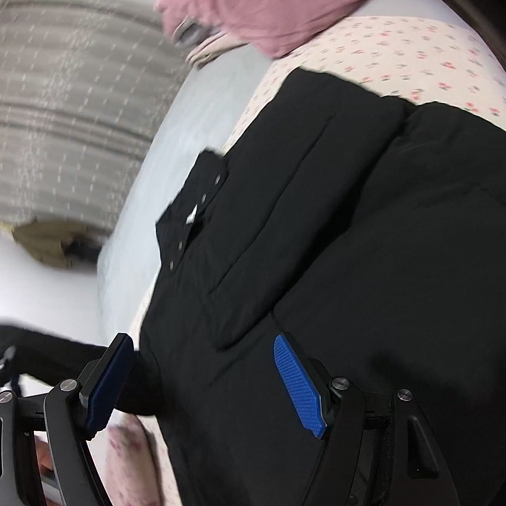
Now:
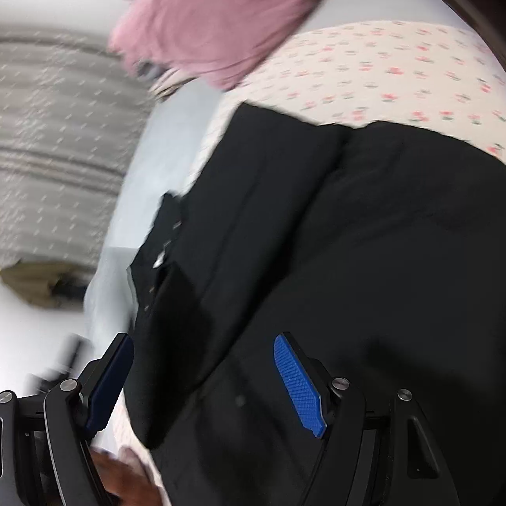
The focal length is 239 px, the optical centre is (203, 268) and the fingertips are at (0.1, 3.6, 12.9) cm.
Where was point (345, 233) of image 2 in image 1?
[409, 192]
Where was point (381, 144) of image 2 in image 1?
[440, 120]
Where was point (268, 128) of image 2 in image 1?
[330, 90]
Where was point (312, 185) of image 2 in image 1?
[377, 145]
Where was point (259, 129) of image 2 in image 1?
[320, 90]
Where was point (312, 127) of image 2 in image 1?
[376, 96]
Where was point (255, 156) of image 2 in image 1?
[315, 114]
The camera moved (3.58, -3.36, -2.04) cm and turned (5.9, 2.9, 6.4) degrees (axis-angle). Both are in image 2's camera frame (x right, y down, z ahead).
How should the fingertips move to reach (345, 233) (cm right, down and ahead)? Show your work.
Same point in image 1: (409, 192)
Lens distortion: too large to triangulate
Estimated depth ≈ 16.1 cm
Right of the camera ≈ 11.0 cm
Down from the camera ≈ -2.8 cm
Offset = (right, down, depth) - fingertips = (11.0, -2.8, 16.1) - (0.1, 3.6, 12.9) = (10.9, -6.4, 3.2) cm
Between the fingers? no
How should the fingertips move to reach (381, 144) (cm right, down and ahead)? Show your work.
Same point in image 1: (440, 120)
Lens distortion: too large to triangulate
Estimated depth ≈ 13.4 cm
Right of the camera ≈ 14.5 cm
Down from the camera ≈ -10.1 cm
Offset = (right, down, depth) - fingertips = (14.5, -10.1, 13.4) - (0.1, 3.6, 12.9) = (14.4, -13.7, 0.5) cm
Between the fingers? no
